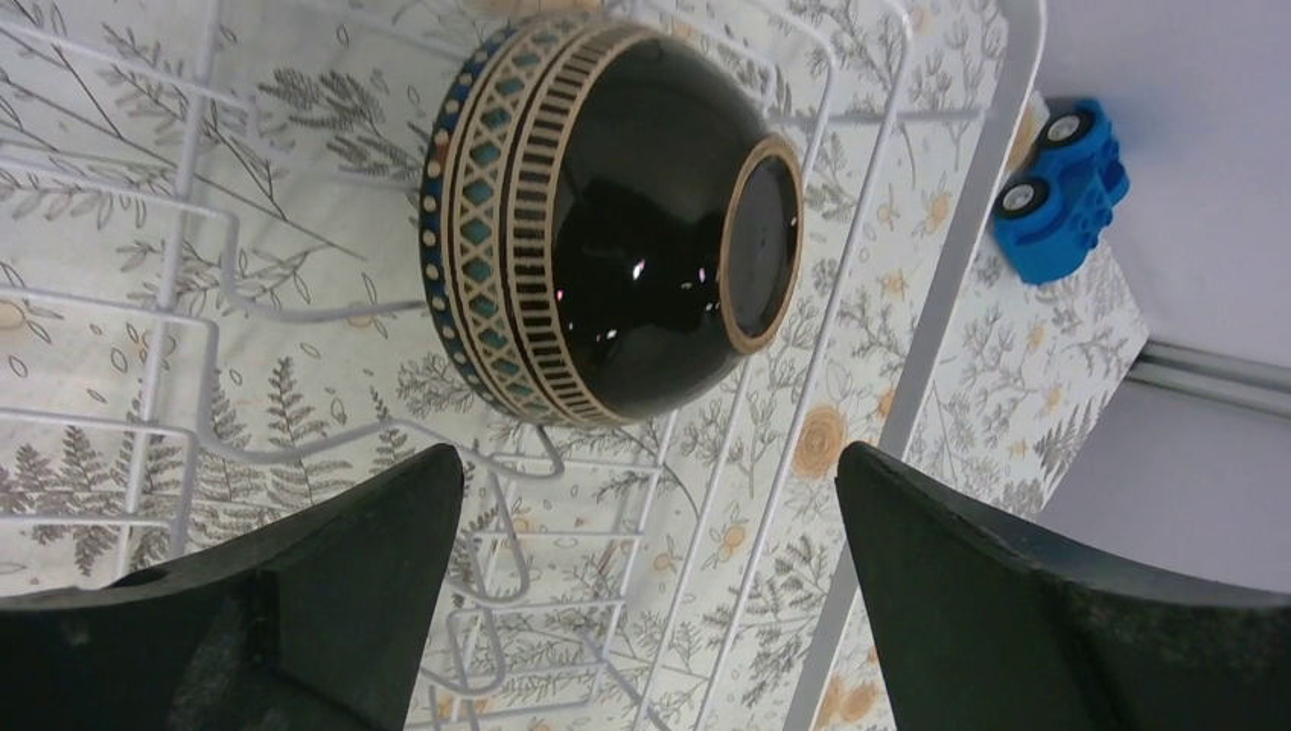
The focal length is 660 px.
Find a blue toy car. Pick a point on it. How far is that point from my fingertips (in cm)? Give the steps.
Where the fingertips would meet: at (648, 454), depth ≈ 14.9 cm
Blue toy car: at (1066, 191), depth ≈ 34.9 cm
Forward = object depth - fingertip depth = 34.9 - 14.9 = 20.0 cm
Right of the fingertips ≈ 22.3 cm
Down from the fingertips ≈ -11.6 cm
Straight-line distance = √(forward² + right² + down²) = √(20.0² + 22.3² + (-11.6)²) = 32.1 cm
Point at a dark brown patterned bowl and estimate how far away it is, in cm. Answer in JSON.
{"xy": [640, 229], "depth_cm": 13.8}
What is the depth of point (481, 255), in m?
0.138
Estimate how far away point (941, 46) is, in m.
0.318
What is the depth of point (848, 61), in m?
0.293
